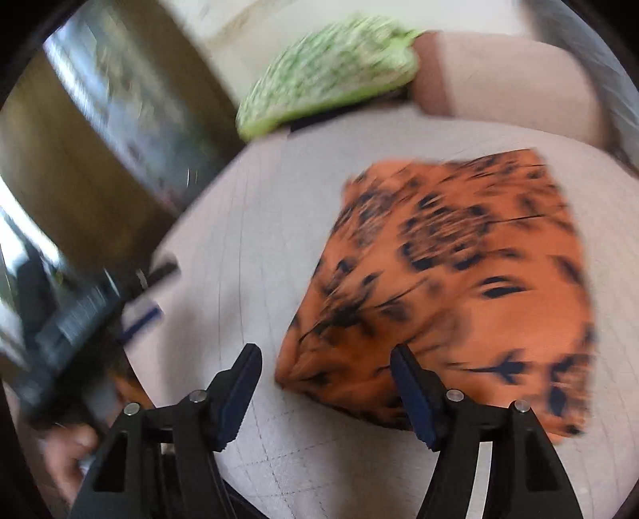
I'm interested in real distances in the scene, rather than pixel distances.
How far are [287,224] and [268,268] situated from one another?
0.220 ft

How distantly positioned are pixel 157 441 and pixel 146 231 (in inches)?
38.72

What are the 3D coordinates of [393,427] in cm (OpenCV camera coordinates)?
(4.2, 8.8, 12.0)

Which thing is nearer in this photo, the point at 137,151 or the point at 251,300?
the point at 251,300

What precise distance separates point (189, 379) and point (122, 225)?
2.791 feet

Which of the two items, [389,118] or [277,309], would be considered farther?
[389,118]

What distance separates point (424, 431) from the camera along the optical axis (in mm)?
66

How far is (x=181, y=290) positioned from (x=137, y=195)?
0.731 meters

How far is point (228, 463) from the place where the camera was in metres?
0.132

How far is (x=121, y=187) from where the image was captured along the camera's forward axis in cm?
63.9

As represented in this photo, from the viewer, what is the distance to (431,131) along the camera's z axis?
0.334 meters

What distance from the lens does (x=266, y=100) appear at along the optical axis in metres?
0.477

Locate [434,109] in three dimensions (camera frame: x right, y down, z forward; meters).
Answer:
(0.238, -0.351, 0.392)

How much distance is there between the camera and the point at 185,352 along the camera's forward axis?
0.707 feet

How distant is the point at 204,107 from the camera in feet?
2.461

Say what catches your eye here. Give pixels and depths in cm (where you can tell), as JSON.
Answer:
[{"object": "dark wooden door", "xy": [73, 153]}, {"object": "pale quilted bed", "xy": [256, 224], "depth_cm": 31.2}]

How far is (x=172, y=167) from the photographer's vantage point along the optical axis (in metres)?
0.770

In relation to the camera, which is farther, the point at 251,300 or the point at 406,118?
the point at 406,118
